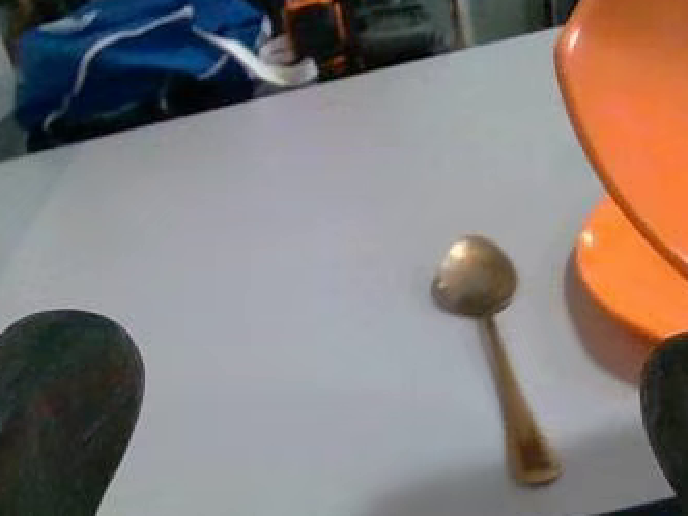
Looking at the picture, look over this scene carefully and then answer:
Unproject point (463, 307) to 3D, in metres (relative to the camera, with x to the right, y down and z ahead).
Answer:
(0.059, 0.025, 0.428)

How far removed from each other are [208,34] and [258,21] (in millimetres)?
141

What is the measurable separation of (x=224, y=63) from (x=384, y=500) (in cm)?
74.0

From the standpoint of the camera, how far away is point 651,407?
10.3cm

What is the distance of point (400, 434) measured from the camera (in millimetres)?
356

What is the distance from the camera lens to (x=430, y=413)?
0.365 m

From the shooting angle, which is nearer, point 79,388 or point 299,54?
point 79,388

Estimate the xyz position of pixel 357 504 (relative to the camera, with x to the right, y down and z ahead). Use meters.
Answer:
(0.005, 0.095, 0.325)

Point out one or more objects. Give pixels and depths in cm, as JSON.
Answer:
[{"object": "gold spoon", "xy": [492, 342], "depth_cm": 40.0}]

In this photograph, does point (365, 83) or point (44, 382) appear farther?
point (365, 83)

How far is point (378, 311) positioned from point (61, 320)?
36.2 centimetres

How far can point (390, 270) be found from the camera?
0.486m

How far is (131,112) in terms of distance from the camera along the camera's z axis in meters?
0.994

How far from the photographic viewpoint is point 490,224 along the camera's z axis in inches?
20.15

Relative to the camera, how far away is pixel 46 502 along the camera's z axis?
3.06 inches

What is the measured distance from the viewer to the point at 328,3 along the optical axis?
0.987 metres

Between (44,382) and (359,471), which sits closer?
(44,382)

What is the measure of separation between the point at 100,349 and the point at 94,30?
94.5cm
